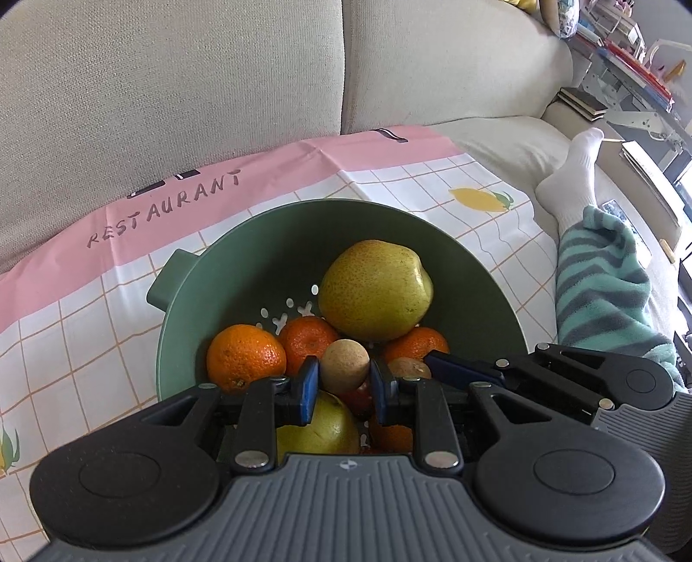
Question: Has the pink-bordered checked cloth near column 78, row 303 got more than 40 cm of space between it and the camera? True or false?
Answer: False

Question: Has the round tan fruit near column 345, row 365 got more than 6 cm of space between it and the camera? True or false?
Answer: True

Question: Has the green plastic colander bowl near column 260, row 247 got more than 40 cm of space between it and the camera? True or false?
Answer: False

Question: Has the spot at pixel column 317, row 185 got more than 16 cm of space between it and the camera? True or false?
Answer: True

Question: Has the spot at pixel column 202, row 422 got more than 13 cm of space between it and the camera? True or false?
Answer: False

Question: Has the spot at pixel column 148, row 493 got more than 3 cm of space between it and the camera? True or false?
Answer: True

